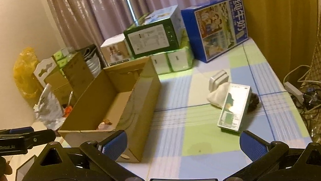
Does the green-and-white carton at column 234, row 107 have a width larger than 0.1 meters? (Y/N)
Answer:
N
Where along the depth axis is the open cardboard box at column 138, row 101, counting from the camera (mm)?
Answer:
Somewhere near 450 millimeters.
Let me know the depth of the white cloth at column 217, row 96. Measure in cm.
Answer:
It's about 46.4 centimeters away.
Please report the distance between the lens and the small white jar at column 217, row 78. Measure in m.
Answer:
About 0.500 meters from the camera.
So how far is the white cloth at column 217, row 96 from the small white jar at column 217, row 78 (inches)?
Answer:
It's about 2.4 inches.
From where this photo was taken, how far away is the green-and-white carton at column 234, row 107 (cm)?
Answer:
About 39.9 centimeters from the camera.
